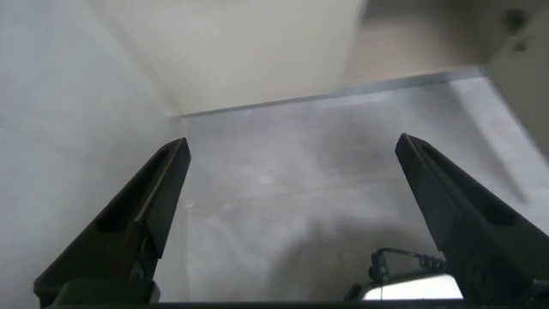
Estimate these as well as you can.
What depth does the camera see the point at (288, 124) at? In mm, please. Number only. 774
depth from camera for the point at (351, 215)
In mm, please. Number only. 714
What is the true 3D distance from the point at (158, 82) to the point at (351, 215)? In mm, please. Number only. 538
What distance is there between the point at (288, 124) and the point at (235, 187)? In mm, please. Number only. 225
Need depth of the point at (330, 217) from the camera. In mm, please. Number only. 714
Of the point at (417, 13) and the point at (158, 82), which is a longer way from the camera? point at (417, 13)
